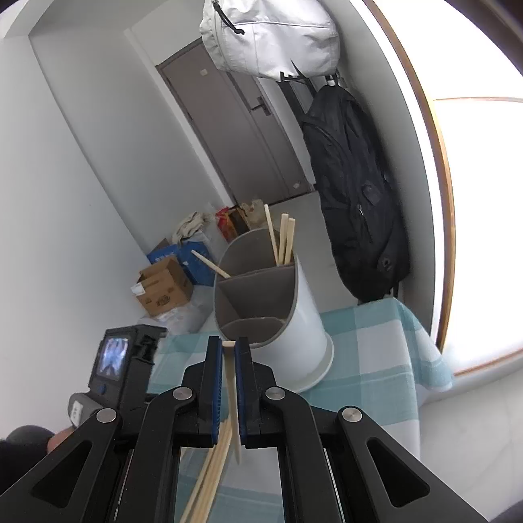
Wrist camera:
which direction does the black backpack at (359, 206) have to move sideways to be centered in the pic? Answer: Left.
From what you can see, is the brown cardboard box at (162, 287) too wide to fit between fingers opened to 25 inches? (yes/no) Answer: No.
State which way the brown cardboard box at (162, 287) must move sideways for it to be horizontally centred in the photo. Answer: Right.
